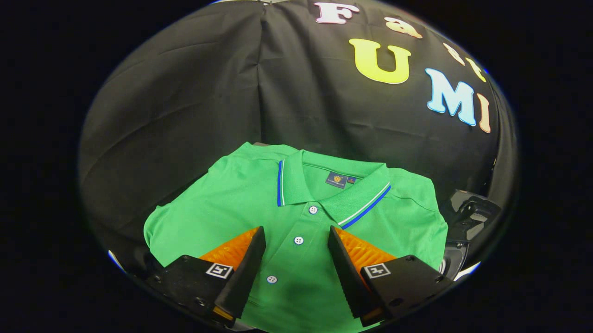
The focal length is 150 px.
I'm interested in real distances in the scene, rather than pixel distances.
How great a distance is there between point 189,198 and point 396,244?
0.261 m

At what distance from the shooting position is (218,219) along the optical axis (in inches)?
5.70

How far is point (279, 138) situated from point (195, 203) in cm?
71.5

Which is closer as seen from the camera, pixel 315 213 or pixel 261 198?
pixel 315 213

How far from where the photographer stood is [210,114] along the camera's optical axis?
51.0cm

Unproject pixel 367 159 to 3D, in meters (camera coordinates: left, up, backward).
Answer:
(-0.375, 0.088, -0.783)

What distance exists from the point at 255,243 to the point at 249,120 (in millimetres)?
729

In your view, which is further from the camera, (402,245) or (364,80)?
(364,80)

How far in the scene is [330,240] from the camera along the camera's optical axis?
12.6cm

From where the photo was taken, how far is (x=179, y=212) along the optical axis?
0.141 metres

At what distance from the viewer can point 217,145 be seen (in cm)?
60.9

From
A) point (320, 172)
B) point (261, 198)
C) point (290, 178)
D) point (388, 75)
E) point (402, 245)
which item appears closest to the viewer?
point (402, 245)

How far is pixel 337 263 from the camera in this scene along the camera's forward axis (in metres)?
0.097

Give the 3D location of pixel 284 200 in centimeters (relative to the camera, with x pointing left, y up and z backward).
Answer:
(1.9, -3.6, -17.6)

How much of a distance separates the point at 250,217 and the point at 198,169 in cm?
58.4

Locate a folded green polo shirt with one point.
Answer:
(259, 203)

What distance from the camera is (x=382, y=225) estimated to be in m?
0.144

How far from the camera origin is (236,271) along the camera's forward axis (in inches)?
2.60
